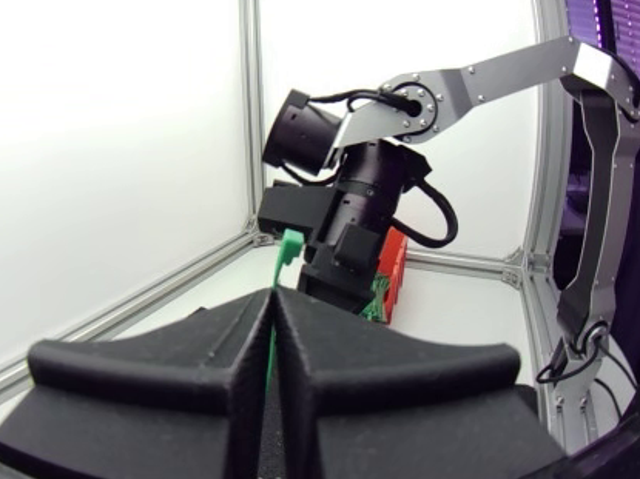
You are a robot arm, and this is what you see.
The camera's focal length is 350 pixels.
<question>Which is nearer to us in this shot, the spot at pixel (463, 234) or the spot at pixel (154, 176)?</question>
<answer>the spot at pixel (154, 176)</answer>
<question>Are the camera and the spot at pixel (48, 33) separated by more than 19 cm? Write 1 for yes and 0 for no.</question>
<answer>1</answer>
<question>Next: depth of the spot at pixel (222, 205) minus depth of the spot at pixel (190, 167). I need it in centimetres.</question>
<answer>Just about 12.8 cm.</answer>
<question>The spot at pixel (11, 108) is it farther from camera than the spot at pixel (538, 225)? Write 1 for yes and 0 for no.</question>
<answer>0</answer>
